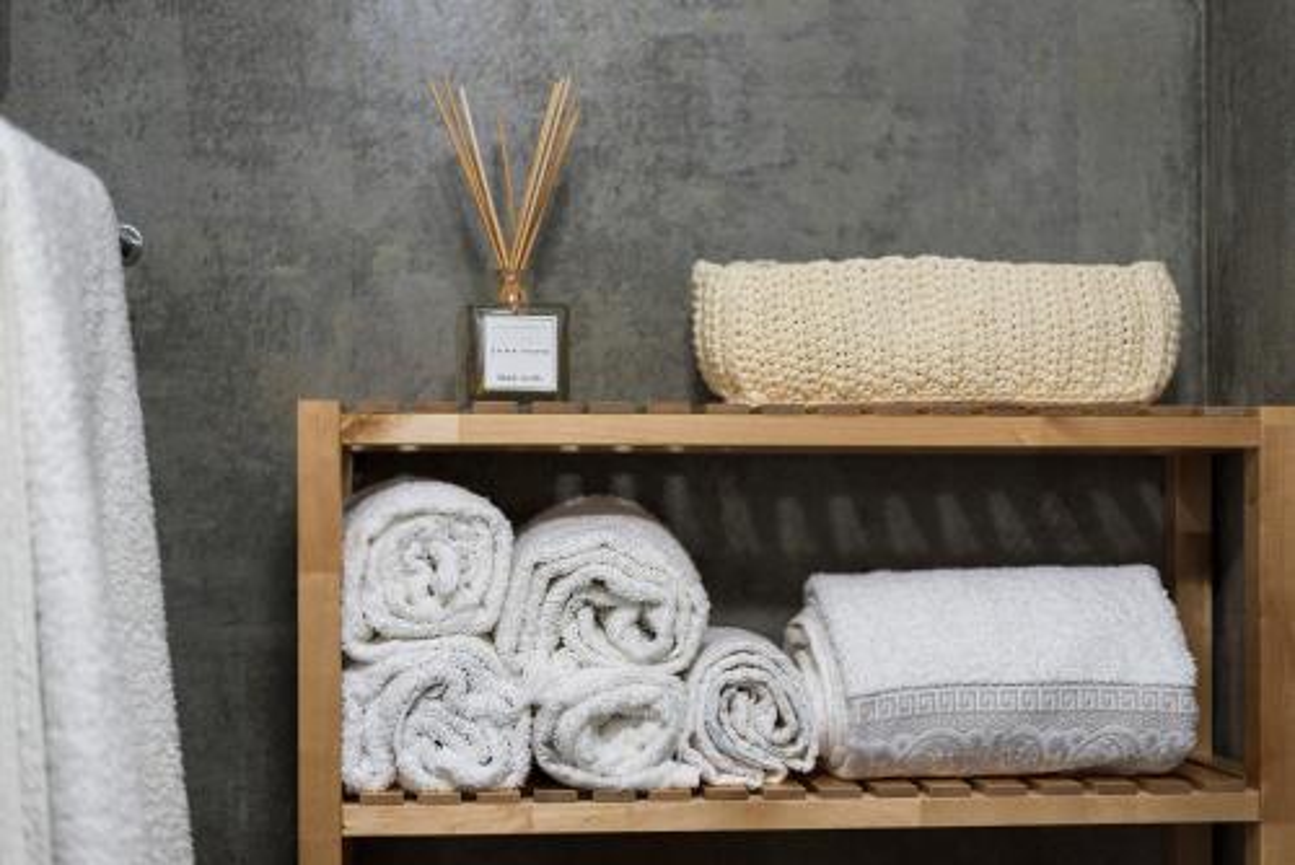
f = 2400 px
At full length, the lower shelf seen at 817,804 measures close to 0.59 m.
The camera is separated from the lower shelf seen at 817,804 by 1.56 m.
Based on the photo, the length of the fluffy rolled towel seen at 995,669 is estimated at 0.26 m.
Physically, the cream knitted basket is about 0.32 m in length.
